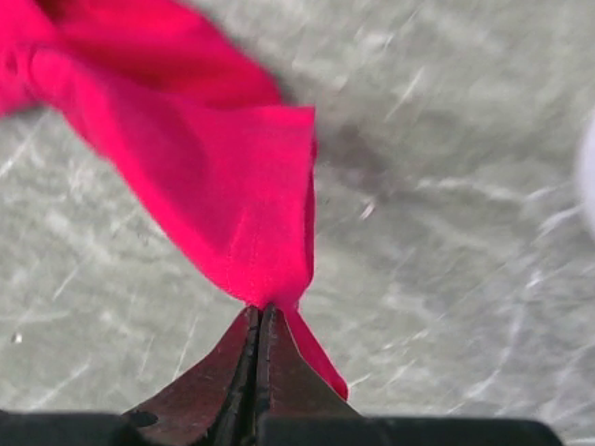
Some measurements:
- what depth is point (565, 190) at
(A) 1.76 metres
(B) 0.49 metres
(C) 0.26 metres
(D) 0.93 metres
- C
- Less than 0.2 metres from the camera: is that where the shirt near (175, 134) is?
(A) No
(B) Yes
- A
- which one is more distant point (317, 426) or point (133, 201)
(A) point (317, 426)
(B) point (133, 201)
- B
- Distance of point (322, 435) relative to the shirt near (175, 134)?
(A) 0.56 metres
(B) 0.25 metres
- B
- Roughly how far is point (122, 281) from point (317, 426) in the actual scene?
(A) 0.32 metres
(B) 0.58 metres
(C) 0.18 metres
- A
- Depth order question: does point (122, 281) come after point (154, 44) going away from the camera?
(A) No
(B) Yes
- B
- Say the depth of point (322, 435).
(A) 0.01 metres
(B) 0.07 metres
(C) 0.02 metres
(D) 0.03 metres
- D
- Can you tell how far point (321, 126) is from the camera?
(A) 0.15 metres
(B) 1.00 metres
(C) 0.52 metres
(D) 0.28 metres
- D
